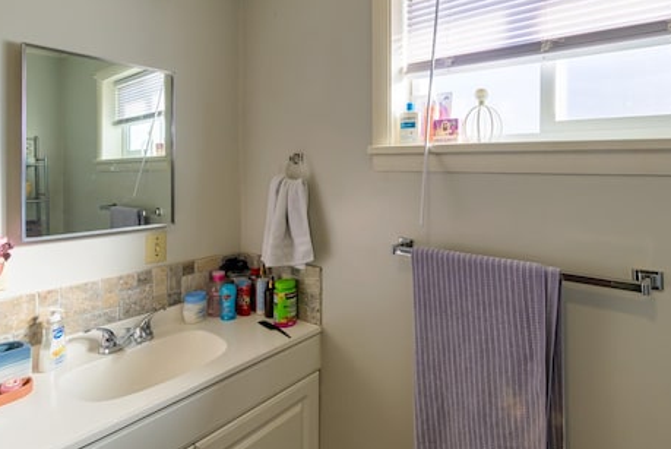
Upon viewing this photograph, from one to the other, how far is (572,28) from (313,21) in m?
0.92

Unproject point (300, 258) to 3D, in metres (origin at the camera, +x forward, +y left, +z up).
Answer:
(1.50, 0.12, -0.12)

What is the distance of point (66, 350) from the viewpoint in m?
1.36

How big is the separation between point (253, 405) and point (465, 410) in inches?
26.3

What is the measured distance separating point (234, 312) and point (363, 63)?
1088mm

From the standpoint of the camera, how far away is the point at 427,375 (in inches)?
47.0

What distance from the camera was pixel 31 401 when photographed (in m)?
1.14

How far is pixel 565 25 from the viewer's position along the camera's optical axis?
1.01 m

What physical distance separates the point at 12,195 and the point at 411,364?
4.32 ft

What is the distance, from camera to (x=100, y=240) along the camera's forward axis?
148 centimetres

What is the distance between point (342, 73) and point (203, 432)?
122cm

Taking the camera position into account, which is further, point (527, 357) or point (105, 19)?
point (105, 19)

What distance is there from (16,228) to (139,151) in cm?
44

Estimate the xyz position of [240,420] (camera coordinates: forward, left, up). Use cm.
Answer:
(130, 28, -60)

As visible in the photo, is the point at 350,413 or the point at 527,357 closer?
the point at 527,357

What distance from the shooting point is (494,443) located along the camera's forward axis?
107 cm

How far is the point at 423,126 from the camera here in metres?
1.26

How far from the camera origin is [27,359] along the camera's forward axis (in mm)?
1195

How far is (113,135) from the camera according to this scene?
4.85ft

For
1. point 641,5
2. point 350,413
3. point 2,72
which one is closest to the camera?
point 641,5

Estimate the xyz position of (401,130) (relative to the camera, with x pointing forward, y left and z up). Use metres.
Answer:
(1.27, -0.22, 0.31)

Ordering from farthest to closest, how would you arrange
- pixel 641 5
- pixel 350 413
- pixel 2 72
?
1. pixel 350 413
2. pixel 2 72
3. pixel 641 5

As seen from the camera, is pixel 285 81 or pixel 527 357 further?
pixel 285 81
